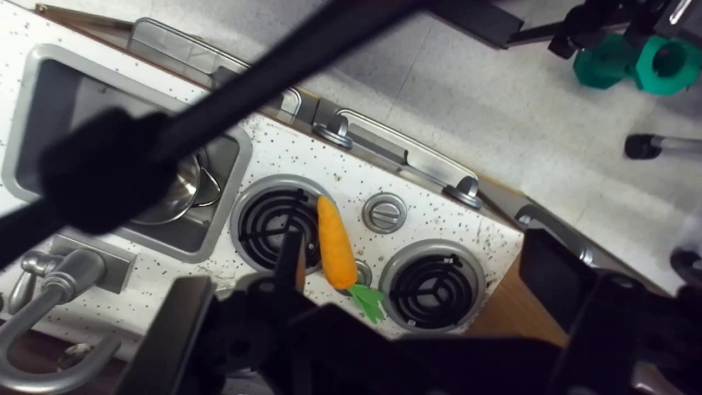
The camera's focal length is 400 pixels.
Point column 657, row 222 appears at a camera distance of 110.1 cm.
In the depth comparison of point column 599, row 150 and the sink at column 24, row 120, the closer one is the sink at column 24, row 120.
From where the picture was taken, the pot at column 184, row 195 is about 47.5 cm away.
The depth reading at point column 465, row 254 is 48.5 cm.
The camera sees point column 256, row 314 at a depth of 10.3 cm.
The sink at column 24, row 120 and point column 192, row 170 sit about 18.9 cm from each other.
